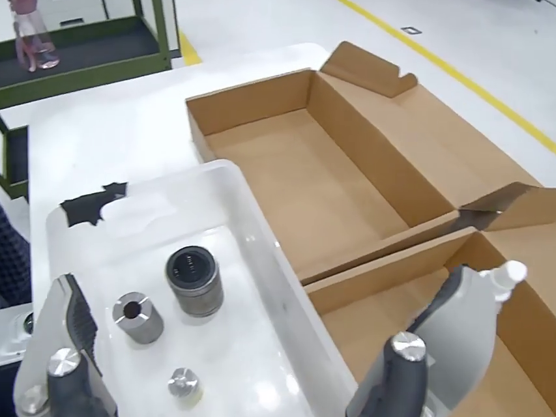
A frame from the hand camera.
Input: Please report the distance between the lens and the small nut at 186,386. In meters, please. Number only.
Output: 0.270
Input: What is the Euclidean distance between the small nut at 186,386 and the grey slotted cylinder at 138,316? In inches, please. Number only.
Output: 3.1
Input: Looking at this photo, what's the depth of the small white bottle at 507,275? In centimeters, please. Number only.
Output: 20.6
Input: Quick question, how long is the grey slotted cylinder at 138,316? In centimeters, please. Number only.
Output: 5.8
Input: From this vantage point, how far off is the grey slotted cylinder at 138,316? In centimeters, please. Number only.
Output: 29.5
